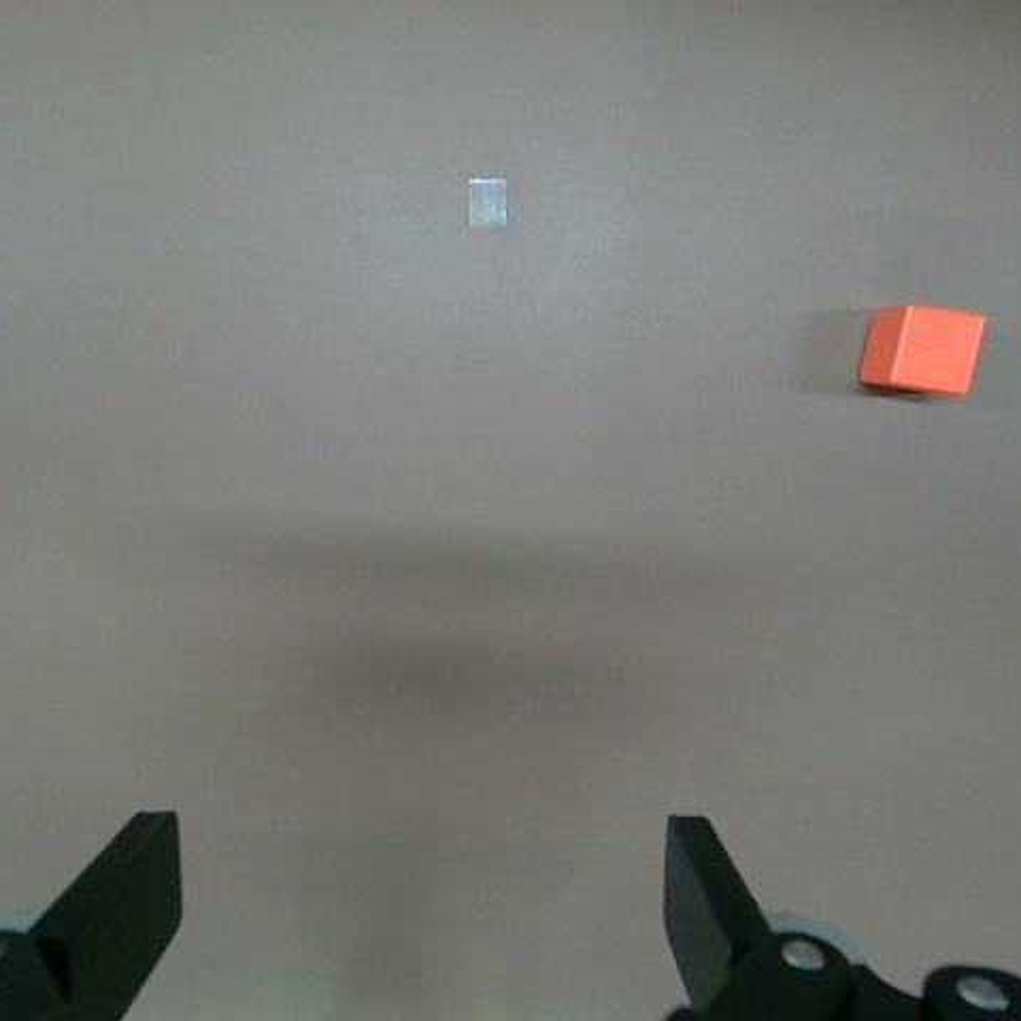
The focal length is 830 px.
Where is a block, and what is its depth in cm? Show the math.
Pixel: (924, 345)
Edge pixels: (917, 389), (929, 305)
Size in the image = sqrt((929 - 917)^2 + (389 - 305)^2) = 85 px
Real size ≈ 5.1 cm
Depth = focal length * real size / size in the image = 830 * 5.1 / 85 = 49.8 cm
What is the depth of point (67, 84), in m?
0.531
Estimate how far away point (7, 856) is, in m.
0.627
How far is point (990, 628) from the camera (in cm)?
57.8
